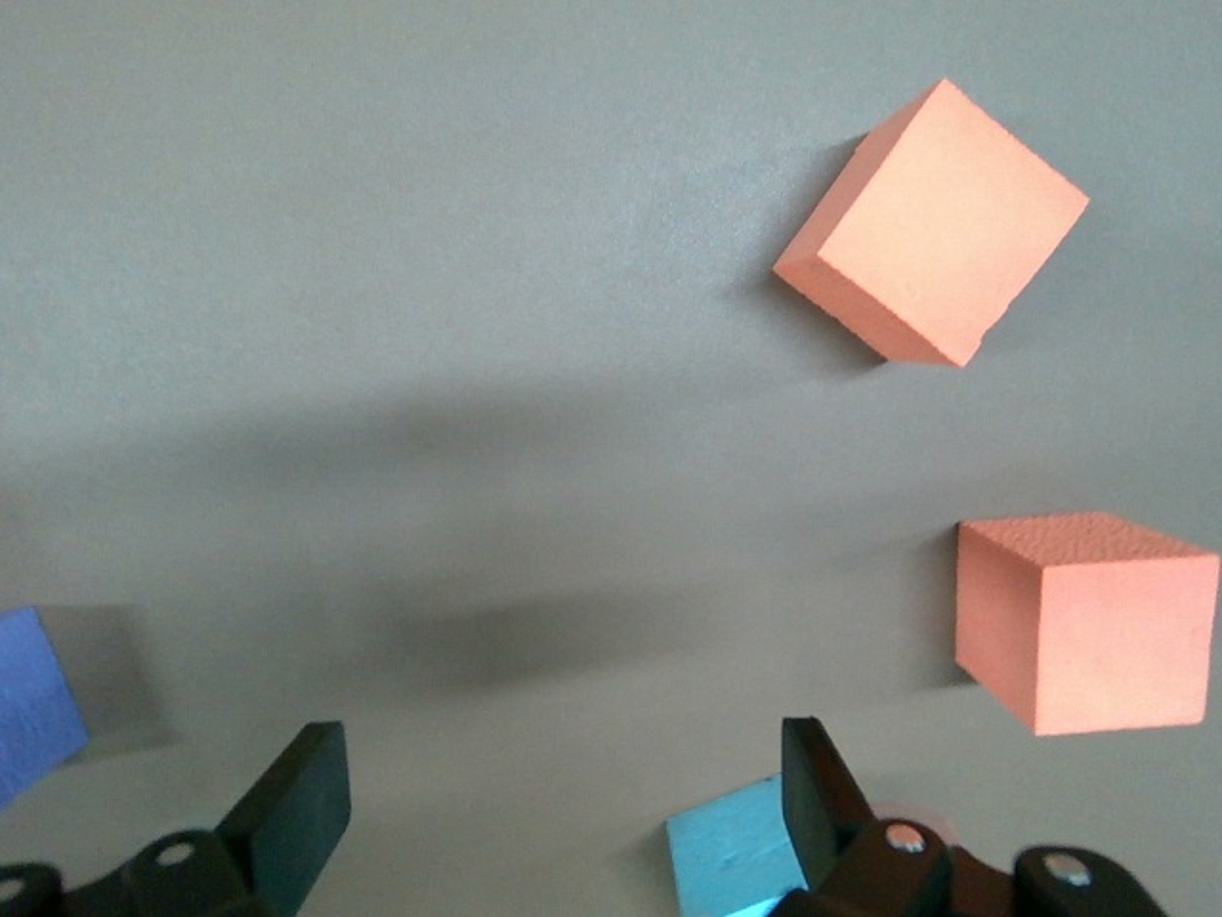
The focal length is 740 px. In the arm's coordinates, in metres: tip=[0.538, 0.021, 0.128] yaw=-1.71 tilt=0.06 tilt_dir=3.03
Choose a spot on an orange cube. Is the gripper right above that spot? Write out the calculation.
Orange cube: at (1083, 625)
Spot straight below the gripper: (583, 550)
Error right in the picture ≈ 0.168 m
Error up in the picture ≈ -0.012 m
Picture right, in the arm's axes = (cos(yaw), sin(yaw)) = (cos(-1.71), sin(-1.71)) = (-0.139, -0.990)
Picture up, in the arm's axes = (-sin(yaw), cos(yaw)) = (0.990, -0.139)
Move = error right * picture right + error up * picture up = 0.168 * (-0.139, -0.990) + (-0.012) * (0.990, -0.139) = (-0.035, -0.165) m
Target = tip + move = (0.538, 0.021) + (-0.035, -0.165) = (0.503, -0.144) m
Length of the move = sqrt((-0.035)^2 + (-0.165)^2) = 0.169 m
Lined up (within 0.02 m)? 0.169 >= 0.02, so no
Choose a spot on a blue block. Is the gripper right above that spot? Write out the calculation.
Blue block: at (44, 734)
Spot straight below the gripper: (583, 550)
Error right in the picture ≈ -0.211 m
Error up in the picture ≈ -0.065 m
Picture right, in the arm's axes = (cos(yaw), sin(yaw)) = (cos(-1.71), sin(-1.71)) = (-0.139, -0.990)
Picture up, in the arm's axes = (-sin(yaw), cos(yaw)) = (0.990, -0.139)
Move = error right * picture right + error up * picture up = -0.211 * (-0.139, -0.990) + (-0.065) * (0.990, -0.139) = (-0.035, 0.218) m
Target = tip + move = (0.538, 0.021) + (-0.035, 0.218) = (0.503, 0.239) m
Length of the move = sqrt((-0.035)^2 + 0.218^2) = 0.221 m
Lined up (within 0.02 m)? 0.221 >= 0.02, so no
